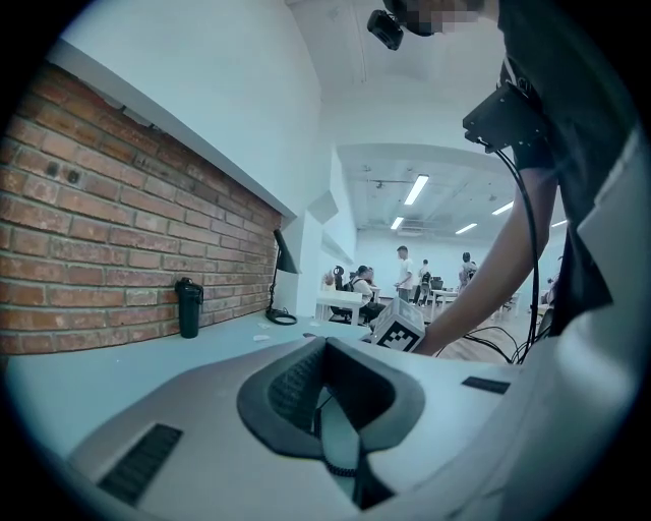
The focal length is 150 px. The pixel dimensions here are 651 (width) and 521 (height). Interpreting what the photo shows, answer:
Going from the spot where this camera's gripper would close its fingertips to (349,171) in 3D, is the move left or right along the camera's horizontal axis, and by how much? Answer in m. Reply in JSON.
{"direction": "right", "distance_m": 0.543}

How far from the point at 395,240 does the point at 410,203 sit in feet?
5.16

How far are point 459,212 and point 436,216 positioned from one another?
812 mm

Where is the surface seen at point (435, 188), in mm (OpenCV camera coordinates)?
(2892, -1845, 3329)

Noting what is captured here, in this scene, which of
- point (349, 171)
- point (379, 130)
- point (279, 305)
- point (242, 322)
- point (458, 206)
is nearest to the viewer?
point (242, 322)

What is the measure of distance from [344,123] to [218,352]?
1.97 m

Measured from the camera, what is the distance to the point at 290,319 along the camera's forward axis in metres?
0.85

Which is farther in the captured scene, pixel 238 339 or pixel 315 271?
pixel 315 271

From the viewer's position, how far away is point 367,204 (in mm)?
4724

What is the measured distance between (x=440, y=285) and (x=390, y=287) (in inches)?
65.44

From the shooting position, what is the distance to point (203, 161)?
46.5cm

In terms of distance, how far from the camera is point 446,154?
3.623 feet

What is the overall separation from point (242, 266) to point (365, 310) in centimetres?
220.7

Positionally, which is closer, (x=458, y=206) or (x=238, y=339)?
(x=238, y=339)

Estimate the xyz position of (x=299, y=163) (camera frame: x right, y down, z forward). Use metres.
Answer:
(-0.193, -0.701, 1.012)

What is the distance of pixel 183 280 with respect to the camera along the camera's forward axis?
0.42 metres

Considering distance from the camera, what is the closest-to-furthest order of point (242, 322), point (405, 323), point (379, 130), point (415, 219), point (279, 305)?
point (405, 323) < point (242, 322) < point (279, 305) < point (379, 130) < point (415, 219)

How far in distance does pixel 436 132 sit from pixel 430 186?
2.87 meters

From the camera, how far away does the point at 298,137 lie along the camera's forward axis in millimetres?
944

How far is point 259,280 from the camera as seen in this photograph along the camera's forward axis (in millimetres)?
913

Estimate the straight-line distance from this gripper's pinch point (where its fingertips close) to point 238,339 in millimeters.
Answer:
591

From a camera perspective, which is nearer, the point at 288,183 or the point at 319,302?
the point at 288,183

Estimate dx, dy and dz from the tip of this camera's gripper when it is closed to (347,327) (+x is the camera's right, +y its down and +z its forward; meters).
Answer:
(0.112, 0.329, 0.700)

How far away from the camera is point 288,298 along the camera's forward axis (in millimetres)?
1013

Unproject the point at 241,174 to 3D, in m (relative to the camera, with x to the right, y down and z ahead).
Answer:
(-0.364, -0.365, 0.566)

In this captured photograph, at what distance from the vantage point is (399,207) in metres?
4.63

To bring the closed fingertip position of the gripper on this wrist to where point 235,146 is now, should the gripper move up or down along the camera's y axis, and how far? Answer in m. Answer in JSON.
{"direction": "up", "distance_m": 0.496}
